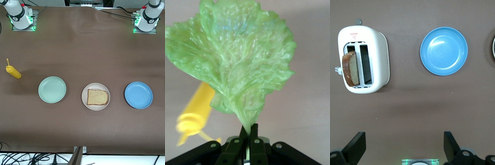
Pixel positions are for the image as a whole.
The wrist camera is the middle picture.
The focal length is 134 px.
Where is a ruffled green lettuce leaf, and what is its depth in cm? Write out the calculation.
Pixel: (233, 61)
Edges: (189, 19), (281, 88)
Size in pixels = √((281 - 189)² + (88 - 19)²) = 115 px
Actual size ≈ 10.0 cm
Depth = focal length · actual size / size in pixels = 134 · 10.0 / 115 = 11.7 cm
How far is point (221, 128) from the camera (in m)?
0.47
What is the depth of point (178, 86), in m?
0.37
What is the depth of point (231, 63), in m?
0.11
